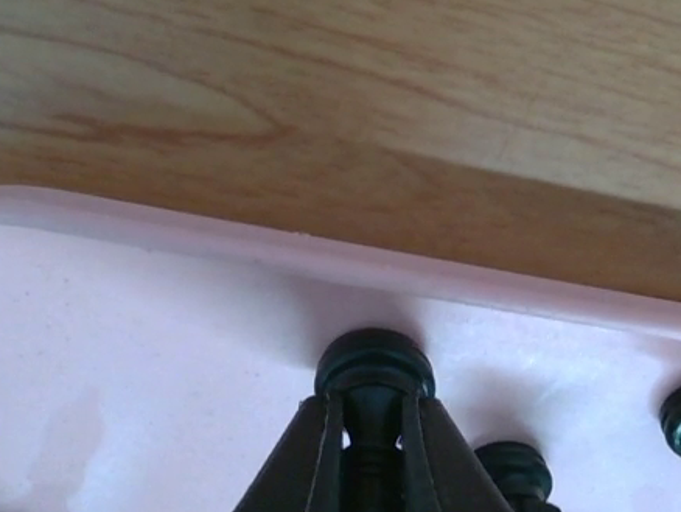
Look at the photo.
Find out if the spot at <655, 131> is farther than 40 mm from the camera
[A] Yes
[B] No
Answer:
A
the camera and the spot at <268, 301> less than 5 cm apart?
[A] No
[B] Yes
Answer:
A
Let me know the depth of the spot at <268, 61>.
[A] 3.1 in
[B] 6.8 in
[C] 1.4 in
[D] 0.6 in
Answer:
A
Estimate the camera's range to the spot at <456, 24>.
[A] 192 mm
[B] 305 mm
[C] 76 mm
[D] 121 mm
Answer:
C
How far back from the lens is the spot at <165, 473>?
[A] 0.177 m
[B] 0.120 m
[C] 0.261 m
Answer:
B
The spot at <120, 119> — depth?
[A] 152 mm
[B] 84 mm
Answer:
B
